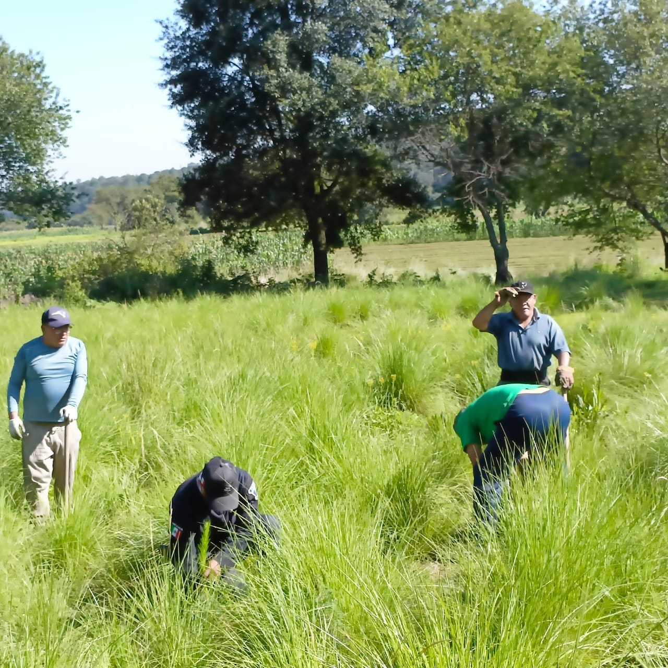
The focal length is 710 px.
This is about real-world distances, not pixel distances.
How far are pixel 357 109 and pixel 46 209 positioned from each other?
1116cm

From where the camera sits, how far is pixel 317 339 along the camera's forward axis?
9297mm

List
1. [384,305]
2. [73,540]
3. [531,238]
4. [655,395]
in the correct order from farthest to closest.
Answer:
[531,238] → [384,305] → [655,395] → [73,540]

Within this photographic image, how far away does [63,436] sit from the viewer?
5.08 metres

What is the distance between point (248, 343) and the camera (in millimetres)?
8867

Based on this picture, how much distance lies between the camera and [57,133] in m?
23.0

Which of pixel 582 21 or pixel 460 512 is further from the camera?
pixel 582 21

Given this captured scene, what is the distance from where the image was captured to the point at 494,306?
17.5 ft

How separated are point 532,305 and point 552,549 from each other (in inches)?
95.4

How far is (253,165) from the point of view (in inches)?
767

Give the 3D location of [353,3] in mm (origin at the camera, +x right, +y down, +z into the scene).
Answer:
(475, -8232, 17797)

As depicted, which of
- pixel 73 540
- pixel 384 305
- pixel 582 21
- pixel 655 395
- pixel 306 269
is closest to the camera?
pixel 73 540

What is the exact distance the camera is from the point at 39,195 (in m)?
22.8

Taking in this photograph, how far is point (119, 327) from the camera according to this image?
10.9 m

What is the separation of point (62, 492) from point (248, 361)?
285cm

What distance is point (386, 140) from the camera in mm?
18266

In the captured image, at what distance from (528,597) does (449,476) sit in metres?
2.12

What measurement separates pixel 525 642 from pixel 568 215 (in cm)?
1663

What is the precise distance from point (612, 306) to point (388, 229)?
111ft

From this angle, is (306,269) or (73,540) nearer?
(73,540)

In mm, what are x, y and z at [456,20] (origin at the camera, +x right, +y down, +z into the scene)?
(3076, -7877, 17938)

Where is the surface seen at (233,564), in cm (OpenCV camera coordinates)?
(-52, 121, 373)
